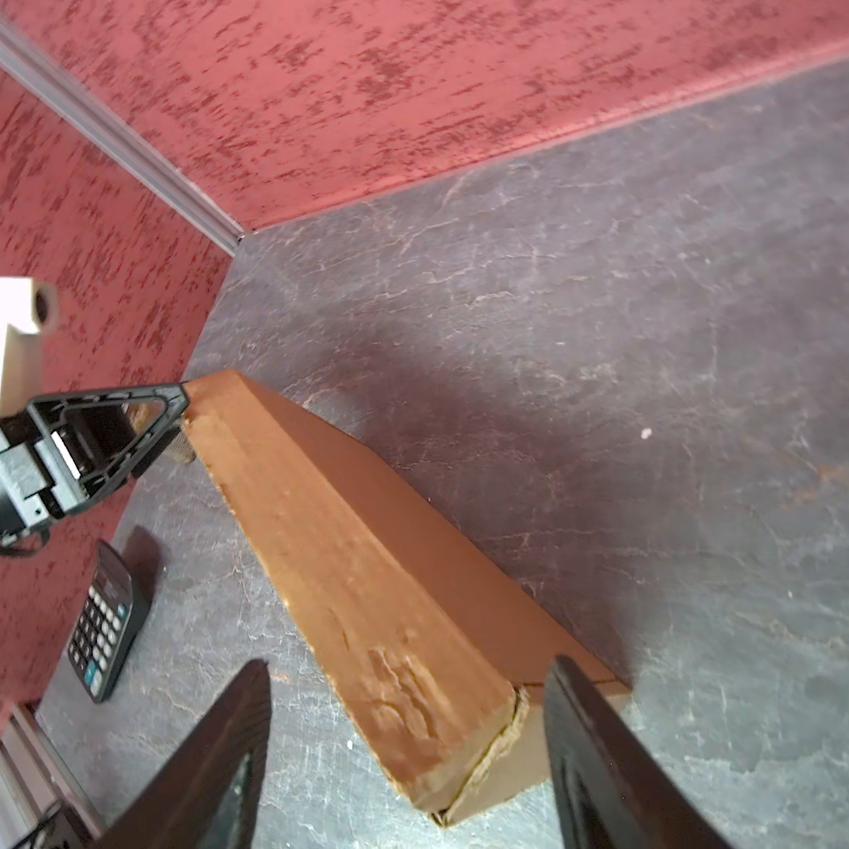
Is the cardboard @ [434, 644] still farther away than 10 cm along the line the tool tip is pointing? Nope.
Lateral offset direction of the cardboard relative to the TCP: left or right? right
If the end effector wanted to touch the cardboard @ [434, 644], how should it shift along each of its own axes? 1.4 cm right; 5.9 cm down; 5.6 cm forward.
